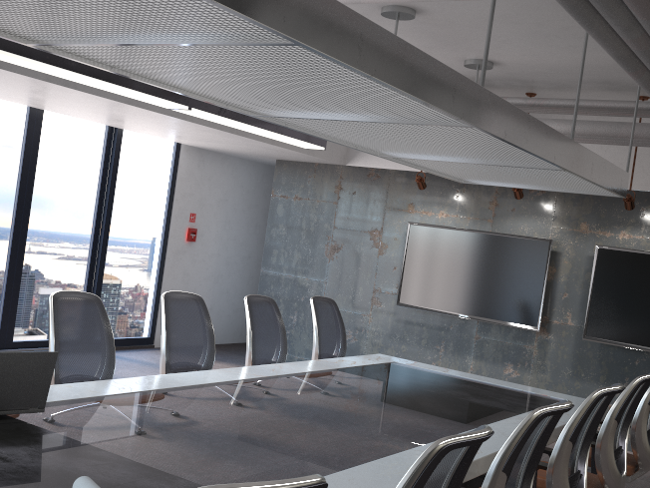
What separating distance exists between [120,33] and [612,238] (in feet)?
22.8

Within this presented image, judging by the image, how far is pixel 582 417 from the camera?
4240 millimetres

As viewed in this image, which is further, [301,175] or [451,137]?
[301,175]

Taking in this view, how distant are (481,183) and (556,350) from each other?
2.49m

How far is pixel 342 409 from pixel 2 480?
93.2 inches

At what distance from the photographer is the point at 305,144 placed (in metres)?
7.82

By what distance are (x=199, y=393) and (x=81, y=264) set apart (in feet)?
17.9

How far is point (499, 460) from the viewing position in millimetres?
3429

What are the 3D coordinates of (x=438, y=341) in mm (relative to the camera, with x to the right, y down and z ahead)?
(1246, 1082, 9934)

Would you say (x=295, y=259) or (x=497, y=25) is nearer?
(x=497, y=25)

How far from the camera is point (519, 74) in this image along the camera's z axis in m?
8.09

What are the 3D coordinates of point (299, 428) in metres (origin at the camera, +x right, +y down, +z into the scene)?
(-0.12, 0.89, 4.26)

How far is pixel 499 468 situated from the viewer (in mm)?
3428

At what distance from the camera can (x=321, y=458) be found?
3757 millimetres

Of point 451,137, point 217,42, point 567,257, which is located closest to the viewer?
point 217,42

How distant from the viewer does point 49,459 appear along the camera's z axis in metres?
3.13

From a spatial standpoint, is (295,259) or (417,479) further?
(295,259)

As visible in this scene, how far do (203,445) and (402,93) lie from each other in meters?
1.66

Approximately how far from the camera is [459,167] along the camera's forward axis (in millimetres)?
6622

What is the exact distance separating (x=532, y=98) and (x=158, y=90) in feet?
12.3

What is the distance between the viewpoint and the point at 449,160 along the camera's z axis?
6.10 meters

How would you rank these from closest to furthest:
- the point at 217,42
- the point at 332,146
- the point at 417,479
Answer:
the point at 417,479
the point at 217,42
the point at 332,146

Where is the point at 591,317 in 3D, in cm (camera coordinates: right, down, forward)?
(264, 73, 902)
